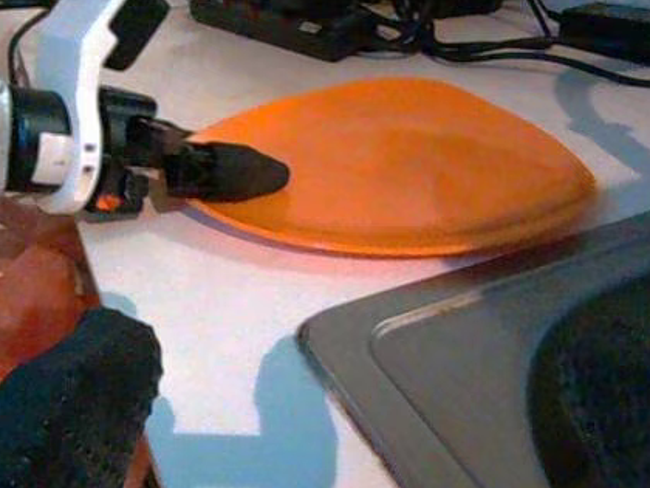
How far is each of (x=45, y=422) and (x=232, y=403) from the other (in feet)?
0.531

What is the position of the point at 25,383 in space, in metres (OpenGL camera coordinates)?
(-0.036, -0.017, -0.073)

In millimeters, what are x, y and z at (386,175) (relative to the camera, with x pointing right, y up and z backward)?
(34, 39, -365)

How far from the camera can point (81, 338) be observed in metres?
0.087

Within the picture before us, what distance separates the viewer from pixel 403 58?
0.573 m

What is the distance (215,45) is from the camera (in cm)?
63.4

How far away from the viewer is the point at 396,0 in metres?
0.664

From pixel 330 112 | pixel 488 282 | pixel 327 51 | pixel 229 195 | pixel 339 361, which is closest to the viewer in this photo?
pixel 339 361

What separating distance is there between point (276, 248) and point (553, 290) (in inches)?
5.20

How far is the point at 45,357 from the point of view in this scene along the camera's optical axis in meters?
0.080

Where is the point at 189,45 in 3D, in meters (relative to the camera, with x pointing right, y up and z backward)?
(-0.139, 0.199, -0.638)

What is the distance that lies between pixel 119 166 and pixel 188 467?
6.19 inches

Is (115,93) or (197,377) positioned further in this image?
(115,93)

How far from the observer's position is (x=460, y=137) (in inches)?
15.68

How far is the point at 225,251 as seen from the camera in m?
0.312

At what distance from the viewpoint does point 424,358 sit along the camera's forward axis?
0.779ft

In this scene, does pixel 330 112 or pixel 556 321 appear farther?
pixel 330 112

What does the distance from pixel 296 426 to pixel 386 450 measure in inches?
1.28

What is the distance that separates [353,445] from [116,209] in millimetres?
177

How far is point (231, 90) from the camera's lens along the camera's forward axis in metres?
0.526

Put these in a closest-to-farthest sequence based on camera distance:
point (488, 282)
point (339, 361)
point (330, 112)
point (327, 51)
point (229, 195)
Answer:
point (339, 361) < point (488, 282) < point (229, 195) < point (330, 112) < point (327, 51)

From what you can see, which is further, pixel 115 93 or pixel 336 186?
pixel 336 186

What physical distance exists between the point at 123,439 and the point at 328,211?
0.251 meters
